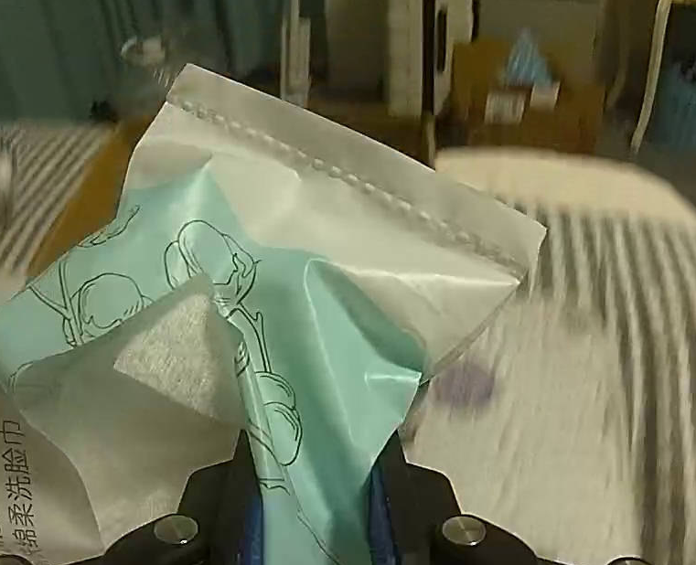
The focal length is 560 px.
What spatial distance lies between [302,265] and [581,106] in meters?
1.554

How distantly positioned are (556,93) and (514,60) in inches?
6.50

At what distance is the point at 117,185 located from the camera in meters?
0.375

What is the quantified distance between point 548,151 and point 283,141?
1.566 meters

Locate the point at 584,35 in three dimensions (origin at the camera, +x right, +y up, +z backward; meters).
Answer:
(0.794, 0.811, -1.623)

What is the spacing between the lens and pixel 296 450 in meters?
0.091

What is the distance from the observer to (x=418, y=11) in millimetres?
1577

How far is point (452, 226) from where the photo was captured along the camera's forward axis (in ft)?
0.362

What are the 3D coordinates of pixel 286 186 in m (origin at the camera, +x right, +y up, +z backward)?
(-0.012, 0.019, -0.112)

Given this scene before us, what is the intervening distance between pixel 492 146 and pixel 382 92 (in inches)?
28.81

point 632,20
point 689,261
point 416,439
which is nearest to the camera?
point 416,439

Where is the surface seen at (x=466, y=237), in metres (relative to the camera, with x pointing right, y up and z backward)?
(0.023, 0.009, -0.109)

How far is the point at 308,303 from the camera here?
9.4 centimetres

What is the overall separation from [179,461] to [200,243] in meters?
0.039

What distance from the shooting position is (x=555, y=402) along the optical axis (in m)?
0.336

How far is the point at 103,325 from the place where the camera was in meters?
0.094

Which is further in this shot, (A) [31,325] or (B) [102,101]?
(B) [102,101]

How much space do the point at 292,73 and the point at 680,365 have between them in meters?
1.947

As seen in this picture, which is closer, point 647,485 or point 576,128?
point 647,485

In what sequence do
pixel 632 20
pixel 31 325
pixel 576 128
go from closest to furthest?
pixel 31 325 → pixel 576 128 → pixel 632 20

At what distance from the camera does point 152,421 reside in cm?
9.2

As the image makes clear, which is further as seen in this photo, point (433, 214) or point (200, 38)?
point (200, 38)

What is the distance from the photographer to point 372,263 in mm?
104
